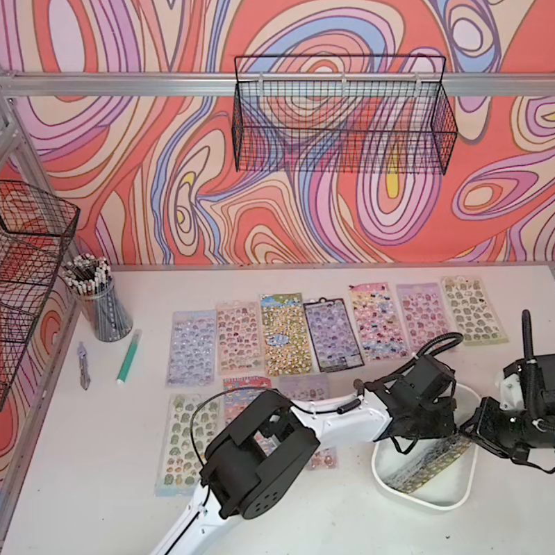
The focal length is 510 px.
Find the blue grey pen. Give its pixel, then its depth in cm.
(82, 353), 105.4 cm
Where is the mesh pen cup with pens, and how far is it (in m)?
(88, 278), 0.965 m
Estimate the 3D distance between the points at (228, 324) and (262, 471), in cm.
58.0
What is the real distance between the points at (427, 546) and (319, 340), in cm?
44.9
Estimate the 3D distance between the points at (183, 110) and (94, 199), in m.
0.30
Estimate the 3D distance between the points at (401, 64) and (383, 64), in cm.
3.4
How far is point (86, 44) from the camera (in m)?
0.87
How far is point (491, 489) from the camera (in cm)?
89.6
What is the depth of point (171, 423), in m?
0.97
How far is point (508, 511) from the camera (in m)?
0.86
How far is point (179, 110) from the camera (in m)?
0.97
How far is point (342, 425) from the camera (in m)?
0.64
